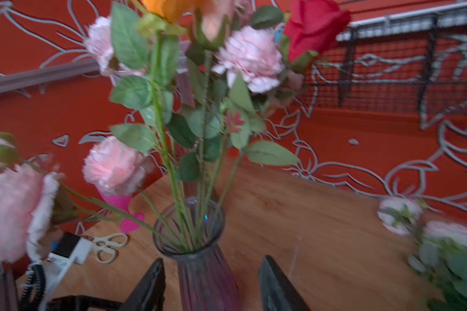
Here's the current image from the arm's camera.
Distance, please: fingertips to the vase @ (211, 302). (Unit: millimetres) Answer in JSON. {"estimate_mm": 268}
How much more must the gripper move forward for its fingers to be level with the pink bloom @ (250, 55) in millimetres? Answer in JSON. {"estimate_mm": 145}
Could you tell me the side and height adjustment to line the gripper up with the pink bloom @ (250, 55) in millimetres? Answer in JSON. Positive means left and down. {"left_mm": -38, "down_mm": -82}
